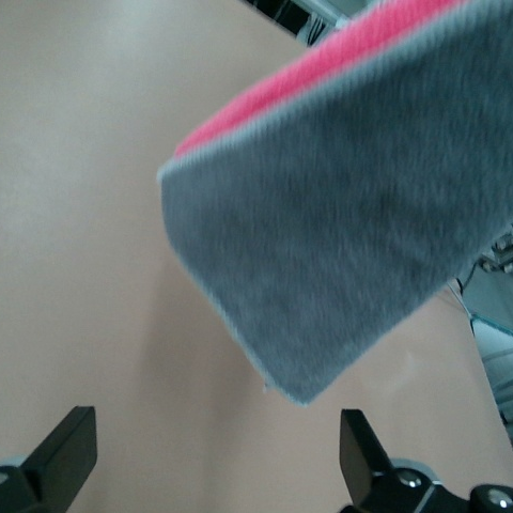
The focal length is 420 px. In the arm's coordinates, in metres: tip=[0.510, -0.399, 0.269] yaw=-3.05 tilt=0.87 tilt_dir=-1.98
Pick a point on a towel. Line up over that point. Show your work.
Towel: at (355, 179)
Spot straight below the gripper: (80, 502)
Error right in the image ≈ 0.056 m
Error up in the image ≈ 0.123 m
Image right, in the arm's axes = (cos(yaw), sin(yaw)) = (cos(-3.05), sin(-3.05)) = (-0.996, -0.091)
Image up, in the arm's axes = (-sin(yaw), cos(yaw)) = (0.091, -0.996)
Move = error right * image right + error up * image up = 0.056 * (-0.996, -0.091) + 0.123 * (0.091, -0.996) = (-0.045, -0.128) m
Target = tip + move = (0.510, -0.399) + (-0.045, -0.128) = (0.465, -0.527) m
Length of the move = sqrt((-0.045)^2 + (-0.128)^2) = 0.136 m
Lined up before moving (within 0.02 m)? 0.136 >= 0.02, so no
